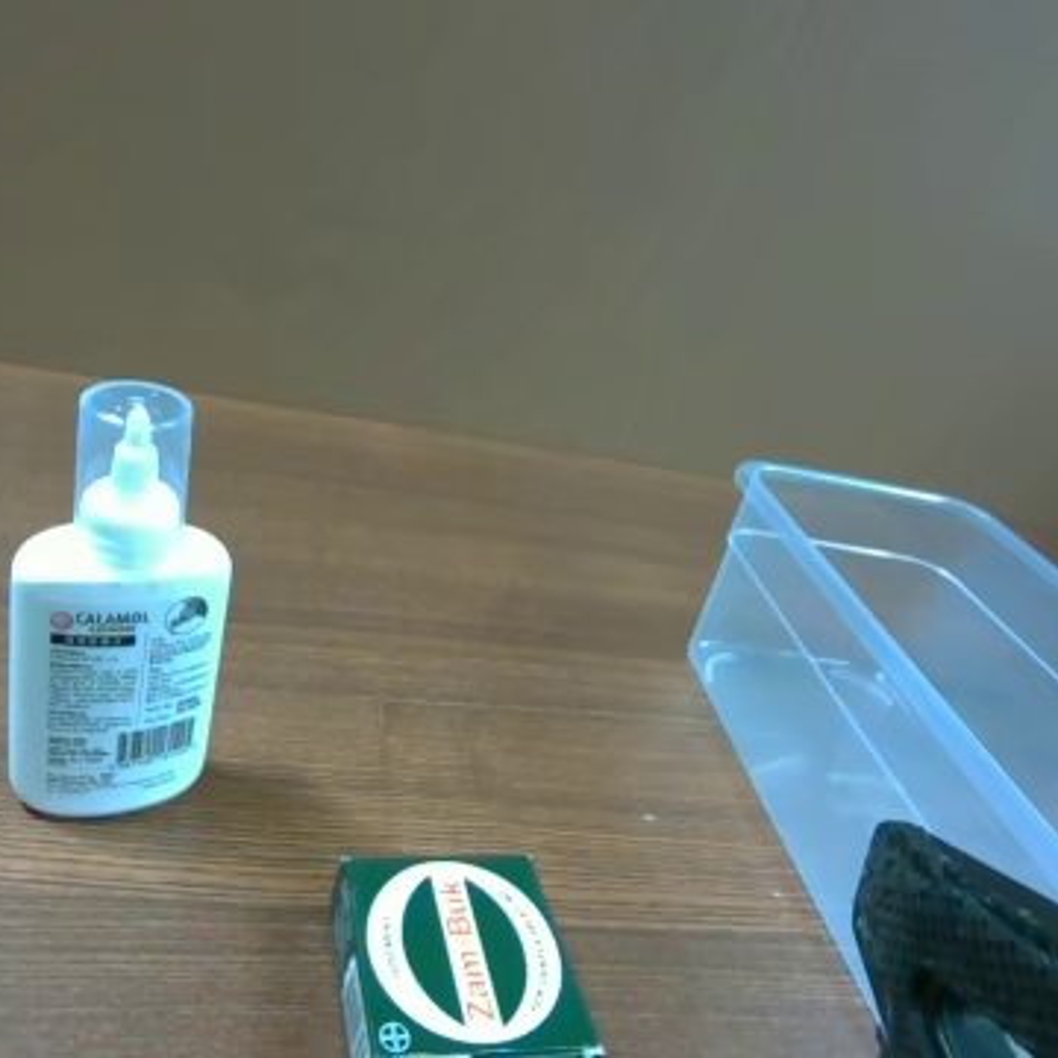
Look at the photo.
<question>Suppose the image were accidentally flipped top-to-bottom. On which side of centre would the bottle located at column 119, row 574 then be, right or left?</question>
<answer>Left</answer>
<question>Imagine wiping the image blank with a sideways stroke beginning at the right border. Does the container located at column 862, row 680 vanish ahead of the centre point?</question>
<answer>Yes</answer>
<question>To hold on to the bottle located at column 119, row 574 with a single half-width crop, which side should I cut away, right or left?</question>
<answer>Right</answer>
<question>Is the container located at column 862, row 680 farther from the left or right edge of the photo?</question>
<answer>Left</answer>
